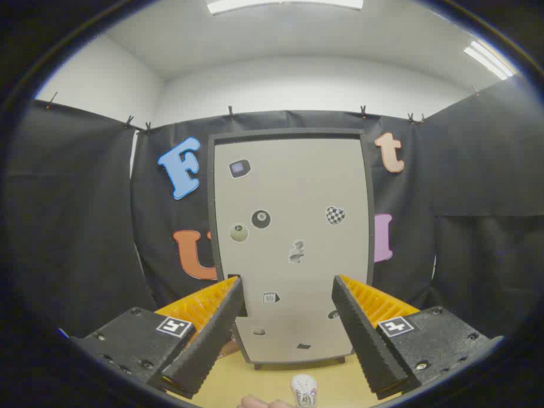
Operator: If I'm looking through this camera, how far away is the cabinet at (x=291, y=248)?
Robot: The distance between the camera and the cabinet at (x=291, y=248) comes out to 42.9 centimetres.
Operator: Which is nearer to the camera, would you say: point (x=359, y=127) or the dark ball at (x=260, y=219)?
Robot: Of the two, point (x=359, y=127) and the dark ball at (x=260, y=219), the one nearest the camera is the dark ball at (x=260, y=219).
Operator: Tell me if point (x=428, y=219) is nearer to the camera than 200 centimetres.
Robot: yes
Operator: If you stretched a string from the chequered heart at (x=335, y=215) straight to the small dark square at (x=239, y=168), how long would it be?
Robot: Taking depth into account, the chequered heart at (x=335, y=215) and the small dark square at (x=239, y=168) are 25.4 centimetres apart.
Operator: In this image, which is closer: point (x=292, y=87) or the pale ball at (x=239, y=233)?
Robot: When point (x=292, y=87) and the pale ball at (x=239, y=233) are compared by distance to the camera, the closer is the pale ball at (x=239, y=233).
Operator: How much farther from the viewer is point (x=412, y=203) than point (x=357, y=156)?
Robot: The front-to-back separation from point (x=357, y=156) back to point (x=412, y=203) is 51.6 centimetres.
